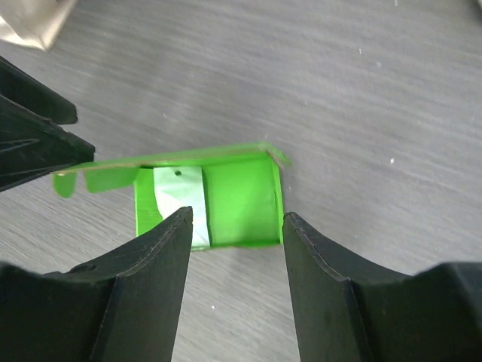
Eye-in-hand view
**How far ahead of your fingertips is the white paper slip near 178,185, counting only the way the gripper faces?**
8.8 cm.

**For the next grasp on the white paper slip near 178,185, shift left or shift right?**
Left.

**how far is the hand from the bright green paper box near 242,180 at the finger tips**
12.5 cm.

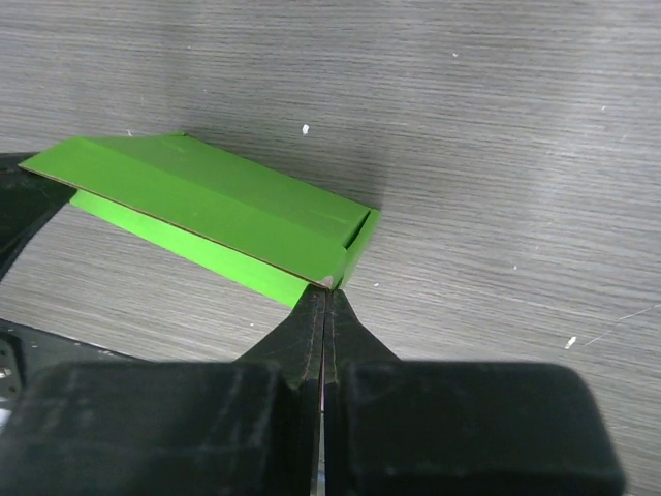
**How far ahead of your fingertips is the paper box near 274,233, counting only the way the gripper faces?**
1.6 cm.

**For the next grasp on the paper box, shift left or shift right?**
Left.

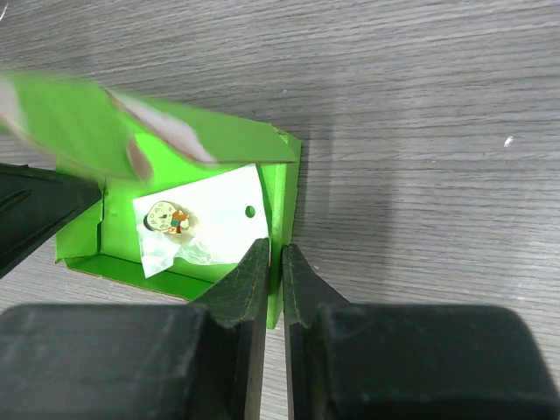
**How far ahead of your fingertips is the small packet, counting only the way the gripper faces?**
2.2 cm.

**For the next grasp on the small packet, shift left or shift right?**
Left.

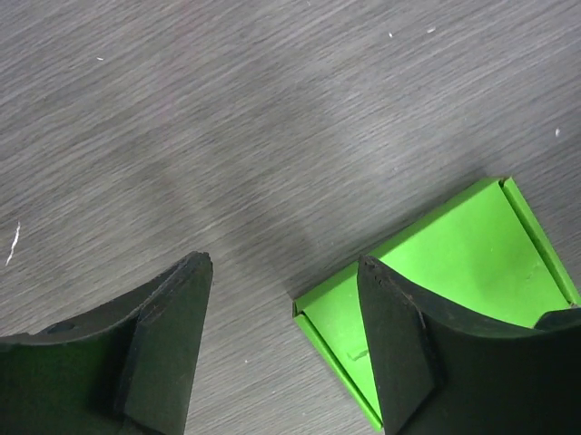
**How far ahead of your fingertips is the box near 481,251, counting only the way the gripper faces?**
1.9 cm.

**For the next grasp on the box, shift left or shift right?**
Right.

